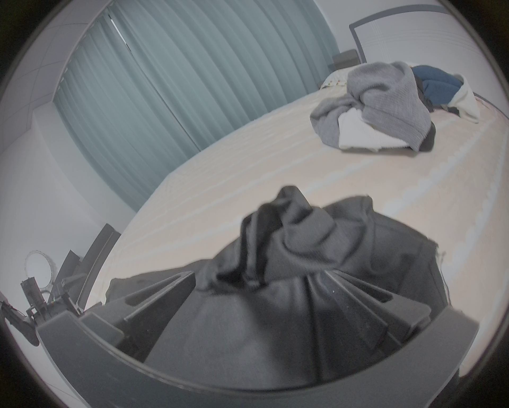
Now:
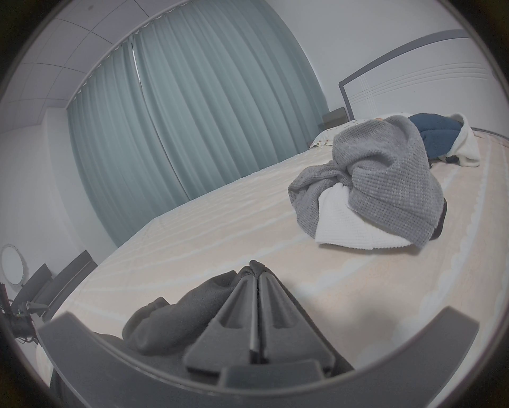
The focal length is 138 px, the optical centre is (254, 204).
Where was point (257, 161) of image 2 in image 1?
[265, 104]
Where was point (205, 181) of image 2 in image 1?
[214, 130]
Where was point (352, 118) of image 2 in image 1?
[364, 60]
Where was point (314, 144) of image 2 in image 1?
[325, 84]
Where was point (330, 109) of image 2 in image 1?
[340, 50]
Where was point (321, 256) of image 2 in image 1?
[344, 157]
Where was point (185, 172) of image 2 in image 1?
[193, 124]
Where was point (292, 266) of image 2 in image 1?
[323, 165]
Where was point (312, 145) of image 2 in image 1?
[323, 85]
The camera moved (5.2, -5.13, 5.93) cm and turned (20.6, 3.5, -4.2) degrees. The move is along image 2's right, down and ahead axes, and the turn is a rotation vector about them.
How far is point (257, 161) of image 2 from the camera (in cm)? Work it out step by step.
In image 1: (265, 104)
Lens distortion: too large to triangulate
Estimated depth ≈ 126.8 cm
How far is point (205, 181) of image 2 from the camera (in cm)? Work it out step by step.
In image 1: (214, 130)
Lens distortion: too large to triangulate
Estimated depth ≈ 126.9 cm
